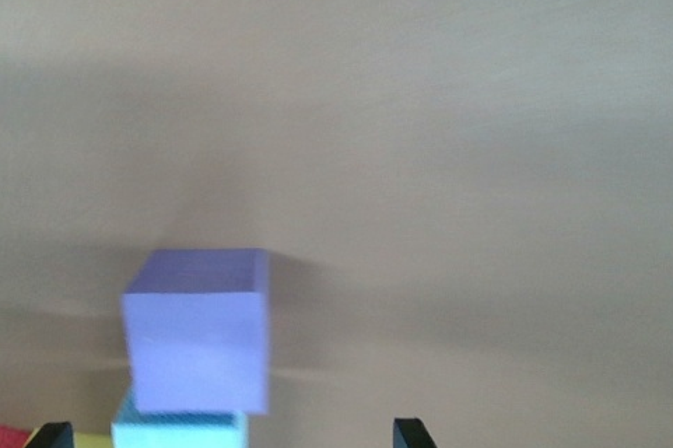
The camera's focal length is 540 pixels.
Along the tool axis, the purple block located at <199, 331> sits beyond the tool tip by 0.068 m.
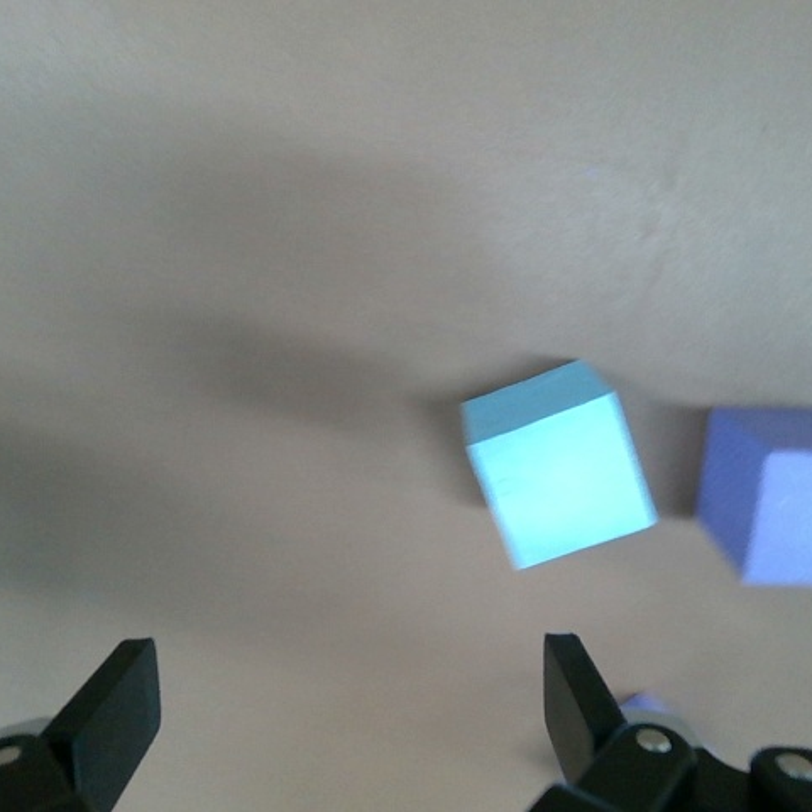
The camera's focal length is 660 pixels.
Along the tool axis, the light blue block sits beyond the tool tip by 0.105 m.
